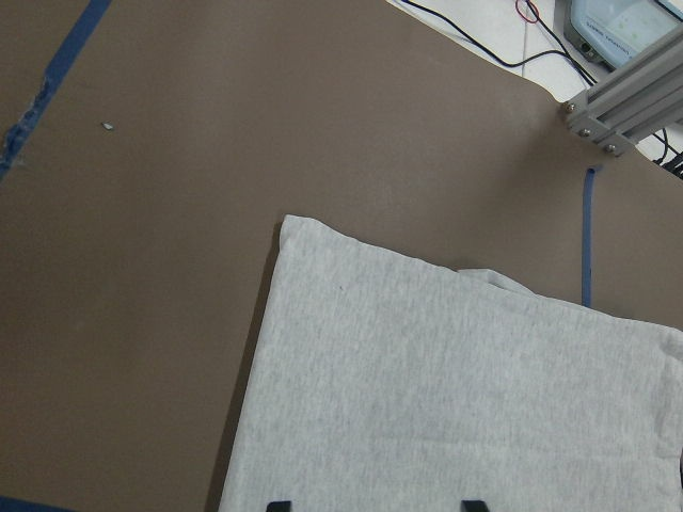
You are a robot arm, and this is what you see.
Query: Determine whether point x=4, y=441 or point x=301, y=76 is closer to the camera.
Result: Point x=4, y=441
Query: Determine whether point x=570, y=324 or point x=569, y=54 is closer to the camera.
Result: Point x=570, y=324
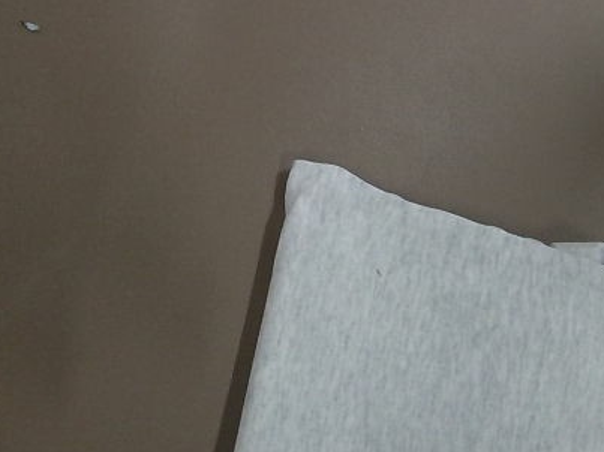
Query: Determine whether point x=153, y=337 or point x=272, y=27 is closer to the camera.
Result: Point x=153, y=337
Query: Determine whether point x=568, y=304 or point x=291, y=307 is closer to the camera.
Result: Point x=291, y=307
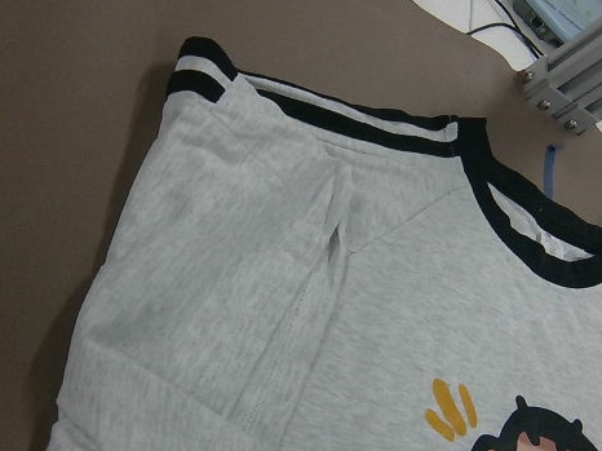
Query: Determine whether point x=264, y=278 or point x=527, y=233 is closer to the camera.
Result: Point x=264, y=278
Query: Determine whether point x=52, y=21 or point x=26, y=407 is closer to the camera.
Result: Point x=26, y=407
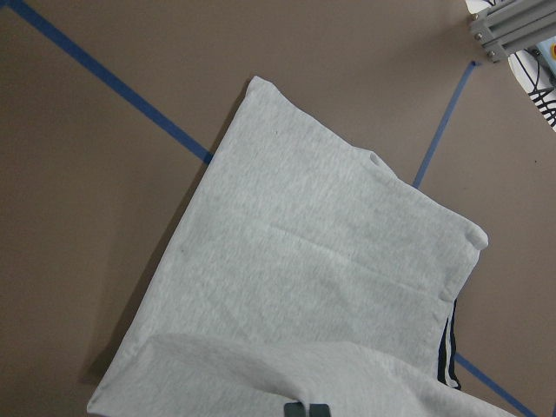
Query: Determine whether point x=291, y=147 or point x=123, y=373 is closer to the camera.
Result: Point x=123, y=373
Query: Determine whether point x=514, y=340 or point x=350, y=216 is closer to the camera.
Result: Point x=350, y=216
